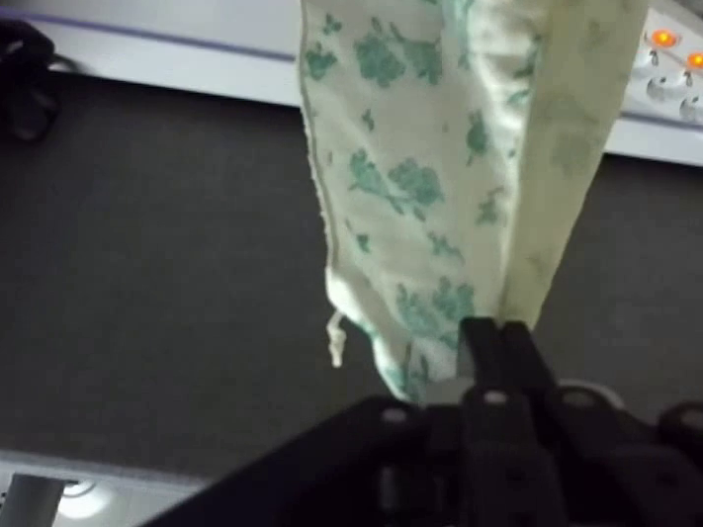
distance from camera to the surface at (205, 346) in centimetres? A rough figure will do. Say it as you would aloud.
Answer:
Sixty-four centimetres
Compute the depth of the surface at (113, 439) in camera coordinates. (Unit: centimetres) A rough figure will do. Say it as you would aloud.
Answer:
Fifty-nine centimetres
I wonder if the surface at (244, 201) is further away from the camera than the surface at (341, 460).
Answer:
Yep
